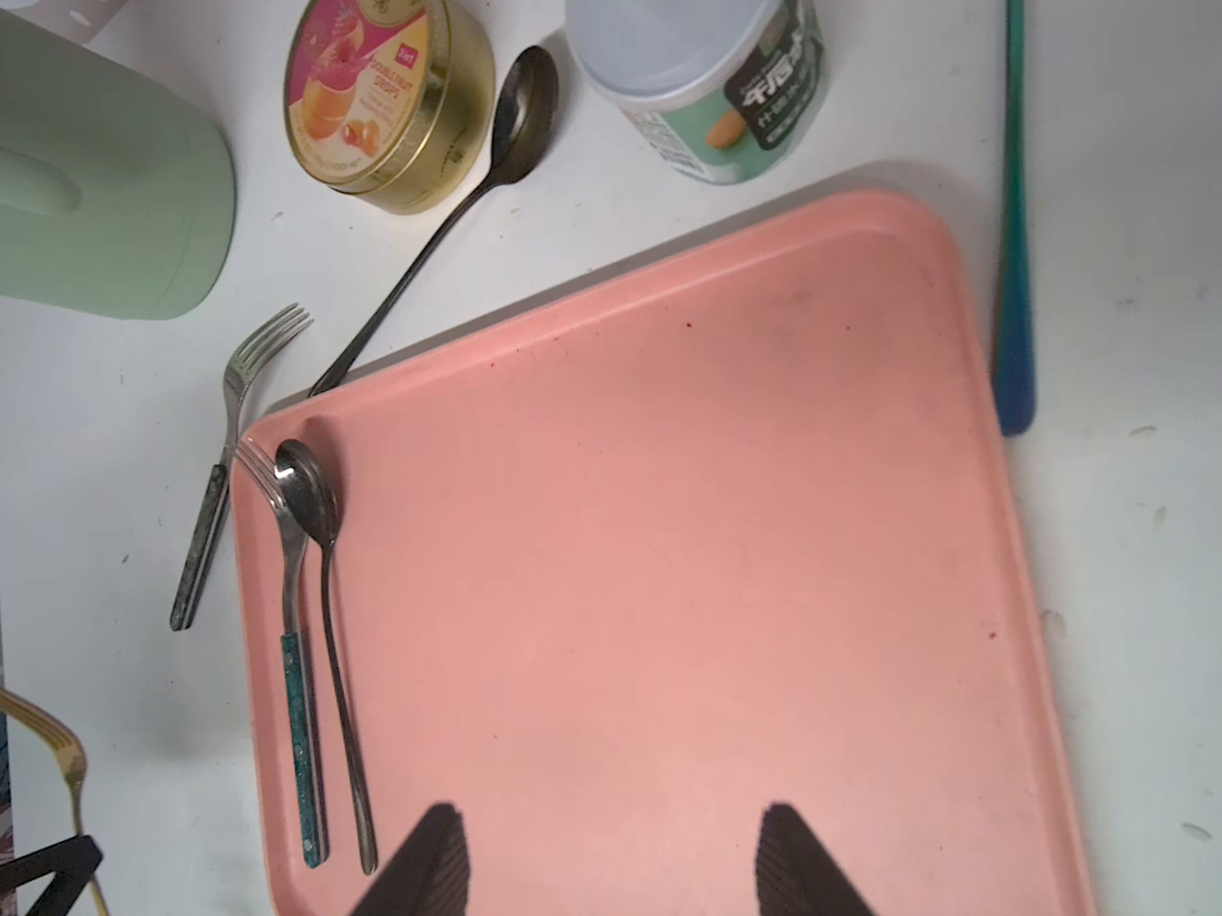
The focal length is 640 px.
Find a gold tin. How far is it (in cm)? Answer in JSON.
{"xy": [387, 83], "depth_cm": 27.7}
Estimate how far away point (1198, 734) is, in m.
0.18
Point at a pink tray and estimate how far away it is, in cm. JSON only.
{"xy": [685, 608], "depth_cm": 24.8}
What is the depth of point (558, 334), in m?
0.28
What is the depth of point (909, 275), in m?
0.21
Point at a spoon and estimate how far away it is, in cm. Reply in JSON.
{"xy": [533, 83], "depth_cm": 26.0}
